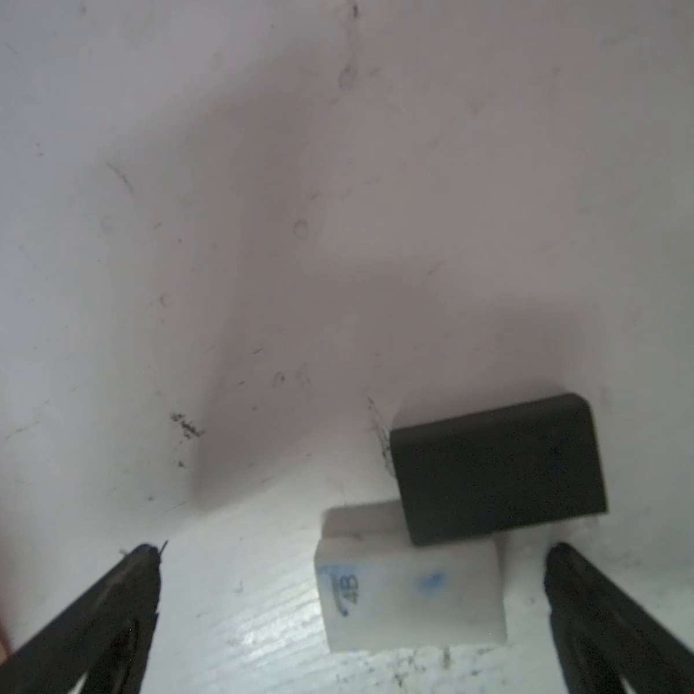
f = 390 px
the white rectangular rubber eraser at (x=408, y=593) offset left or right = 0.5 inches to the right
